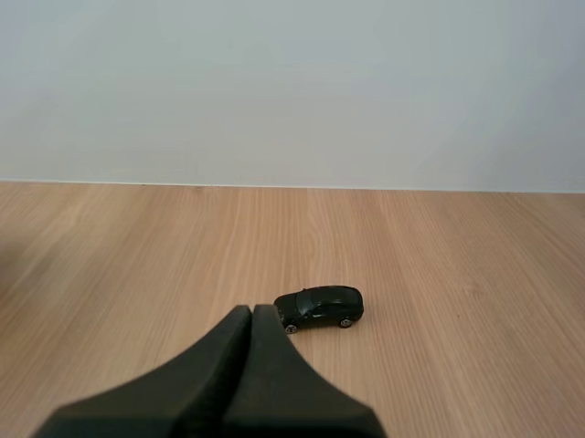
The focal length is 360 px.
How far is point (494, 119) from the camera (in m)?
0.382
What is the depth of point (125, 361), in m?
0.239
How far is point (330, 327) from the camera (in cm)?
26.5
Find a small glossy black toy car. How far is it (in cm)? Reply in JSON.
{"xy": [325, 305], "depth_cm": 25.6}
